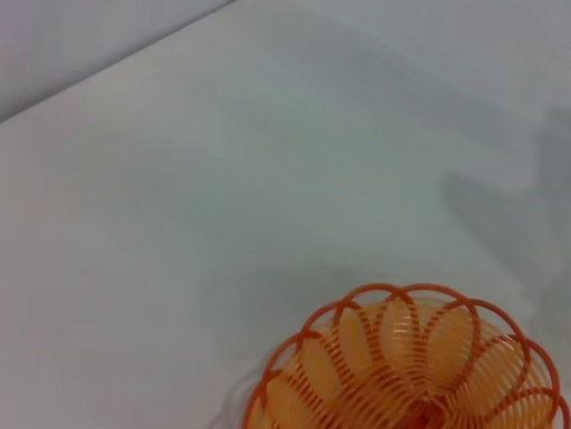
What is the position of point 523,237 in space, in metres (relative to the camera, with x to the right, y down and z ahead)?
(0.168, 0.016, 0.476)

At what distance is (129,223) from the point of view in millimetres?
408

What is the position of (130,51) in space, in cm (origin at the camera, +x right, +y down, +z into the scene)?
(-11.8, -12.4, 52.9)

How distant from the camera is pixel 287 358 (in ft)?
1.182

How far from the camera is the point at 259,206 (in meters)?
0.441

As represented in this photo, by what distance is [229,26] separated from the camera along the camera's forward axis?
58.4cm

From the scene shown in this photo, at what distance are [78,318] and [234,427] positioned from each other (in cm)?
10.0

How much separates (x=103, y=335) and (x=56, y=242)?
0.223ft

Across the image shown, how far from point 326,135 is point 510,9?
342mm

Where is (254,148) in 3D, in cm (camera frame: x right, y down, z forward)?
(-2.2, -4.7, 48.0)

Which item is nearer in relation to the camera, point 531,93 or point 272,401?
point 272,401

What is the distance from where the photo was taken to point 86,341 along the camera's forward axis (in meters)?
0.348

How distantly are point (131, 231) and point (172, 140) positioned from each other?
8.9cm

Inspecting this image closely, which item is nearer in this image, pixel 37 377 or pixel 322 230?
pixel 37 377

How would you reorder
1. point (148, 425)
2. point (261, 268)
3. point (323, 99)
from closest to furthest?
1. point (148, 425)
2. point (261, 268)
3. point (323, 99)

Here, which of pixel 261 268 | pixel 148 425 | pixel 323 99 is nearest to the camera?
pixel 148 425

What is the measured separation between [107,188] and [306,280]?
13.6 centimetres

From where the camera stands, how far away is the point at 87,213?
0.407 m

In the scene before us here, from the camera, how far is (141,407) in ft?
1.079

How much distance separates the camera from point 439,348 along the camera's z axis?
14.33 inches

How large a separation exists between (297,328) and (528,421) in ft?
0.426

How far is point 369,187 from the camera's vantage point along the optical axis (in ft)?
1.567
